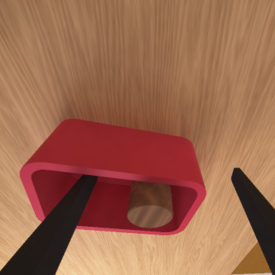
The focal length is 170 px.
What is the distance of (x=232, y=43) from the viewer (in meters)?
0.102

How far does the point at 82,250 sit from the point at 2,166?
0.729 feet

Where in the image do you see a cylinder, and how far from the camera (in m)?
(150, 204), 0.103 m

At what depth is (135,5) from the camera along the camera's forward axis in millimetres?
99

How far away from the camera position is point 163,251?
12.49 inches

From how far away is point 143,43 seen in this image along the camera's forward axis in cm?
11.1

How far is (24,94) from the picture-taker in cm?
14.4

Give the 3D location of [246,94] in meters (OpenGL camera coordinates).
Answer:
(0.089, 0.035, -0.121)

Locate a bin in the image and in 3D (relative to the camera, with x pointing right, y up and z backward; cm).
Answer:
(113, 160), at (-1.5, -1.6, -11.8)

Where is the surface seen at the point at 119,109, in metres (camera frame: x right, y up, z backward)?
(-0.013, 0.023, -0.142)

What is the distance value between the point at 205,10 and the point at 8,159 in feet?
0.708

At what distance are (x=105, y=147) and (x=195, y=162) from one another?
7.2 centimetres

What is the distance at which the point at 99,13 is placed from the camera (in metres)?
0.104

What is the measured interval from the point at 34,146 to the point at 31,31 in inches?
4.00

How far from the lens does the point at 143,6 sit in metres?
0.099

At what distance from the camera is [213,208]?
0.220 meters
